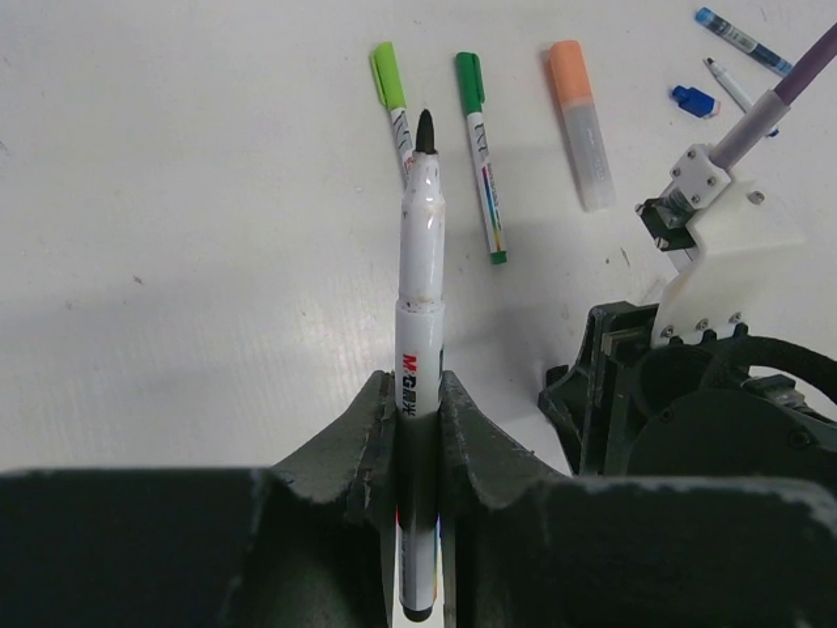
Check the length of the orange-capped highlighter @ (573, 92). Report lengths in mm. I'd guess 115 millimeters.
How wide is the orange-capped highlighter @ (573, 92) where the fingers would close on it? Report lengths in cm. I'd say 2 centimeters.
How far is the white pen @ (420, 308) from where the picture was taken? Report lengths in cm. Its depth is about 10 centimeters.
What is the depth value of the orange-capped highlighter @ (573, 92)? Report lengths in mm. I'd say 351 millimeters.
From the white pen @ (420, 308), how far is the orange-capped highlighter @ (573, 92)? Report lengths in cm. Roughly 31 centimeters.
